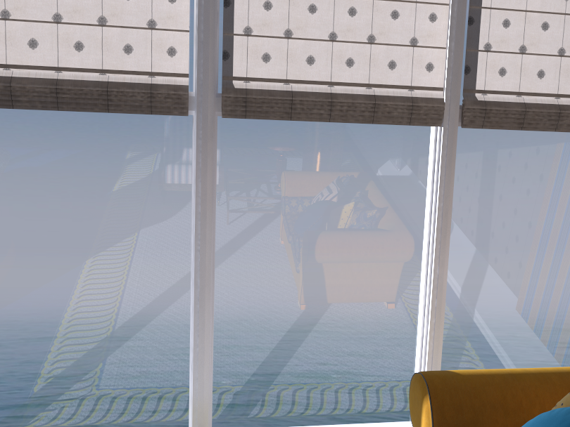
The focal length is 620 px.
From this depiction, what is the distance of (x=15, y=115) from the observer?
2394 cm

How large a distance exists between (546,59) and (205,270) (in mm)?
2508

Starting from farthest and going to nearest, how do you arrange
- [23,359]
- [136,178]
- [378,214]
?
[378,214]
[136,178]
[23,359]

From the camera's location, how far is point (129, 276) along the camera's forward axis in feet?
79.3

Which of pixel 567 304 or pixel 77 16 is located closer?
pixel 77 16

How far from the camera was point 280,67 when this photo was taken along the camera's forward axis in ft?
12.1

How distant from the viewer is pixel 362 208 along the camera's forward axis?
2648 cm

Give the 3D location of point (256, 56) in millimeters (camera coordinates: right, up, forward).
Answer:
(-165, 918, 3656)

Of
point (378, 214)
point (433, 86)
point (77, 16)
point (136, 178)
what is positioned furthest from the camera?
point (378, 214)

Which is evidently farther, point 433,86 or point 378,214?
point 378,214

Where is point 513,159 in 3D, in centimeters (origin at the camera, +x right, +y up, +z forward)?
(1006, 237, 2698)

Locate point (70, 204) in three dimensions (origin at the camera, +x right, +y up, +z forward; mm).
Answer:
(-7985, 357, 23837)

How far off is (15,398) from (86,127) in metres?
10.3

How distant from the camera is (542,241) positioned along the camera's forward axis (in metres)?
26.5

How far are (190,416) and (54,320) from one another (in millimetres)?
20917

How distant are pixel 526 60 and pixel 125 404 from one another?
76.3ft

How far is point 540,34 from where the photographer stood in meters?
3.84

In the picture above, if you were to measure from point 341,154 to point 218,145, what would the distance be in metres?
5.25

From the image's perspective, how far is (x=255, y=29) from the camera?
3632mm

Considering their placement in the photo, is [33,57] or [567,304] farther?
[567,304]

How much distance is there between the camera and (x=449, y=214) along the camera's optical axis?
3918 mm

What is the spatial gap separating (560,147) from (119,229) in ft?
62.4

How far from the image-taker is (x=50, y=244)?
919 inches
